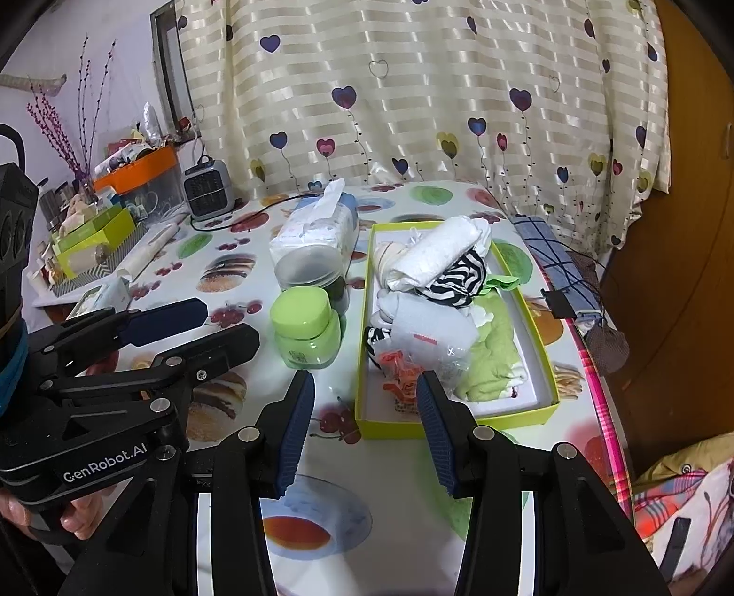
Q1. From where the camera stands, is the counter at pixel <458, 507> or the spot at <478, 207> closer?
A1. the counter at pixel <458, 507>

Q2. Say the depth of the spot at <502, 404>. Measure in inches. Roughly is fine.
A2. 8 in

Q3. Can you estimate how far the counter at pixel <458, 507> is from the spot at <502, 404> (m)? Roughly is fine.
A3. 0.09 m

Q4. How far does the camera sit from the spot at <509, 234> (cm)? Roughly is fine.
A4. 40 cm

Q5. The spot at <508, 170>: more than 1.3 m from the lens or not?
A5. no

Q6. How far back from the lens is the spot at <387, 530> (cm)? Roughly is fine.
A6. 14 cm

